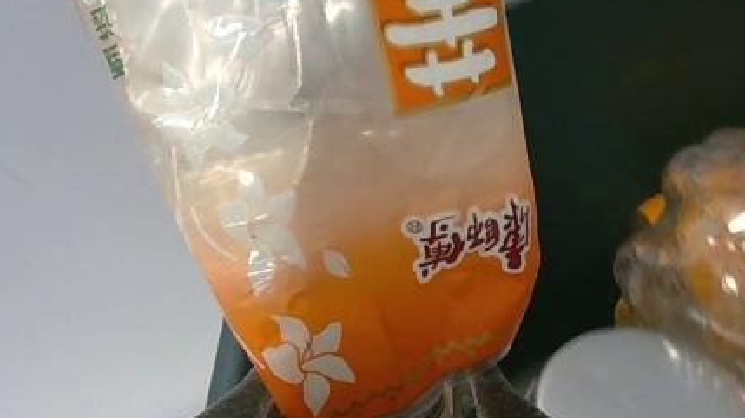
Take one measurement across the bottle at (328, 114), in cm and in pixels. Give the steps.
Real span: about 5.2 cm
Edges: (168, 190), (508, 31)
Apparent span = sqrt((508 - 168)^2 + (190 - 31)^2) = 375 px
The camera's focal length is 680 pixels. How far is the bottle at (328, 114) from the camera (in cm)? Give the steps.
Depth = focal length * real span / apparent span = 680 * 5.2 / 375 = 9.4 cm
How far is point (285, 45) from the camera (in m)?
0.087
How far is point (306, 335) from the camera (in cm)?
9.9
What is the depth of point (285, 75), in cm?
8.7
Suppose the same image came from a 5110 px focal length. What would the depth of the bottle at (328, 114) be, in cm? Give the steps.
Depth = focal length * real span / apparent span = 5110 * 5.2 / 375 = 70.9 cm
